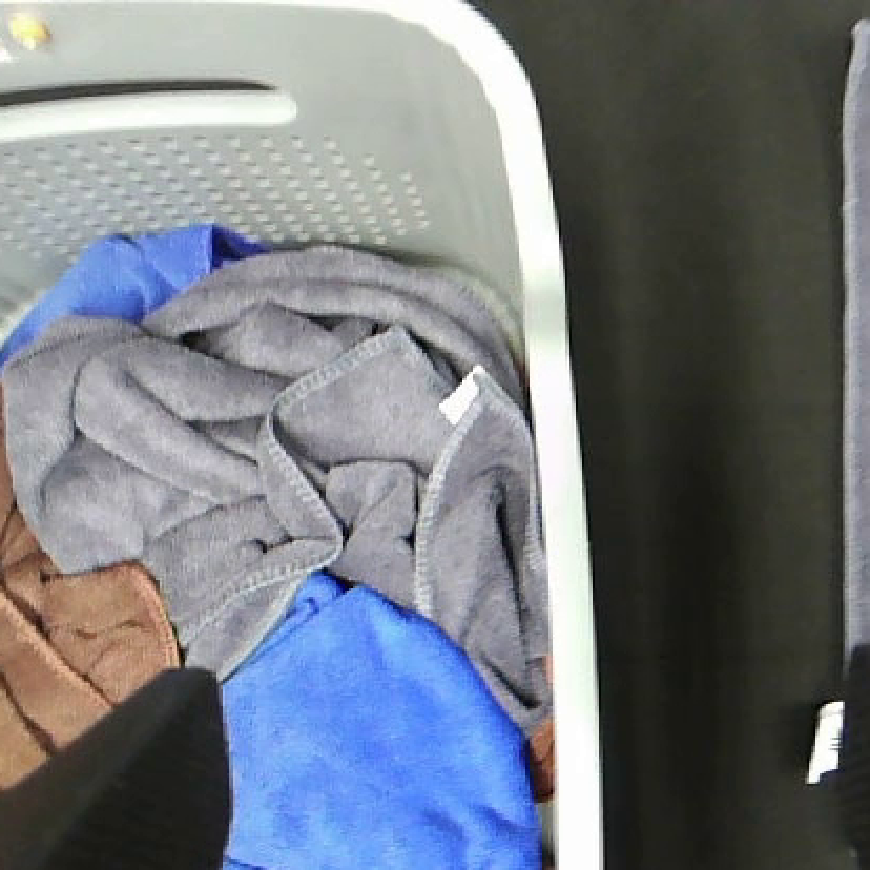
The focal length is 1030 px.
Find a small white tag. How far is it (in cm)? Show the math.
Pixel: (822, 734)
Opposite edges: (820, 778), (835, 702)
Span in pixels = √((835 − 820)² + (778 − 702)²) = 77 px
Physical span ≈ 3.0 cm
Distance = focal length × physical span / span in pixels = 1030 × 3.0 / 77 = 40.1 cm
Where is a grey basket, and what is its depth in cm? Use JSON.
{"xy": [373, 125], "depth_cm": 32.0}
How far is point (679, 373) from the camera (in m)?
0.43
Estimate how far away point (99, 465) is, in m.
0.37
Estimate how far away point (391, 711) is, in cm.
36.9
